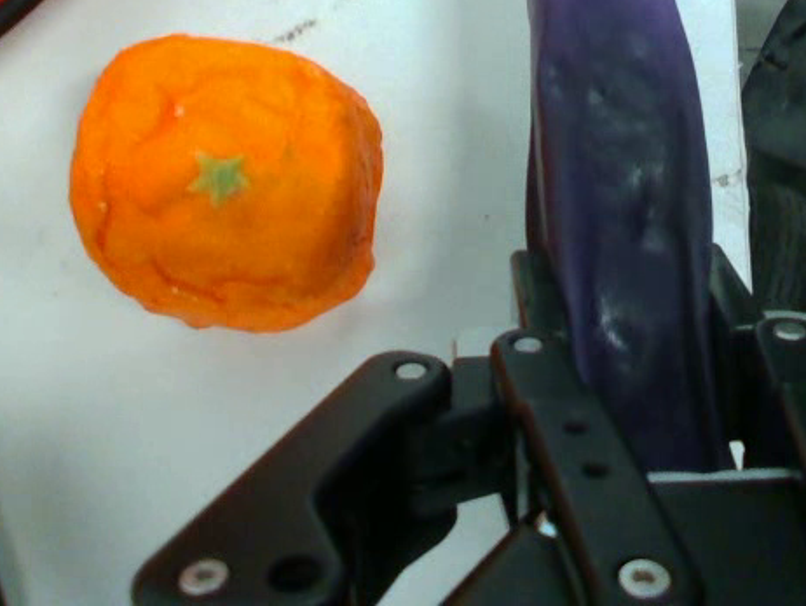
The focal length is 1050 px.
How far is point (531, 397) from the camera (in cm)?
12.9
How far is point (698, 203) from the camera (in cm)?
17.2
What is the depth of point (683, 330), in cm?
16.4
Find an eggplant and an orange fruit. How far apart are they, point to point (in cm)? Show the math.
Eggplant: pixel (618, 170), depth ≈ 17.3 cm
Orange fruit: pixel (227, 168), depth ≈ 19.0 cm
Difference across the image ≈ 6.8 cm
Depth difference = 19.0 − 17.3 = 1.7 cm
Distance = √(difference across the image² + depth difference²) = √(6.8² + 1.7²) = 7.0 cm
